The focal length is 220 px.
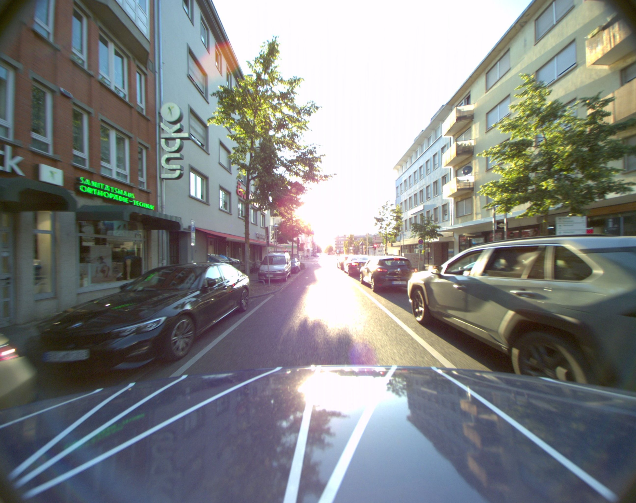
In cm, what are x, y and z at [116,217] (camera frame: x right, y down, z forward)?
(-542, -98, 598)

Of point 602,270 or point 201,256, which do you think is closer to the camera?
point 602,270

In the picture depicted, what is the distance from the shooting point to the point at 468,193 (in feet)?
65.1

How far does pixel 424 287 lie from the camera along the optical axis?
434 cm

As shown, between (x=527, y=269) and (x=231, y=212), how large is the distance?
17.0 m

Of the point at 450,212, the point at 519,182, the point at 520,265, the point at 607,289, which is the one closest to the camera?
the point at 607,289

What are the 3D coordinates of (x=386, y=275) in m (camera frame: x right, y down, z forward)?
(2.50, 0.81, 8.35)

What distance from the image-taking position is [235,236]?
17108 mm

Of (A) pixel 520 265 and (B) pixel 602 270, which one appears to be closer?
(B) pixel 602 270

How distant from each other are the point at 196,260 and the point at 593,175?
1699 cm

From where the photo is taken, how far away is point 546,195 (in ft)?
28.3

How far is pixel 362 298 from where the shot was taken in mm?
8295

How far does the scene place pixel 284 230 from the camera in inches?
957

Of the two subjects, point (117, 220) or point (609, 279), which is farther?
point (117, 220)

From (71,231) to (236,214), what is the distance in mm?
11994

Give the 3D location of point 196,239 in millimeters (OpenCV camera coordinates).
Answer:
(-6639, -804, 12117)

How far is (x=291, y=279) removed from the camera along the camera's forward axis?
14.8 meters

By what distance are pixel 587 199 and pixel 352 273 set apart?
1060 centimetres

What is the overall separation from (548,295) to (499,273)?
27.8 inches

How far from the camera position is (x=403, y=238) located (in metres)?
35.7

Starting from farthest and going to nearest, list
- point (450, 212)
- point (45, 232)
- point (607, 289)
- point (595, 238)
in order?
point (450, 212) → point (595, 238) → point (45, 232) → point (607, 289)

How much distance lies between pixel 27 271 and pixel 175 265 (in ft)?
18.8

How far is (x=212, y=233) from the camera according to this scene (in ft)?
43.0
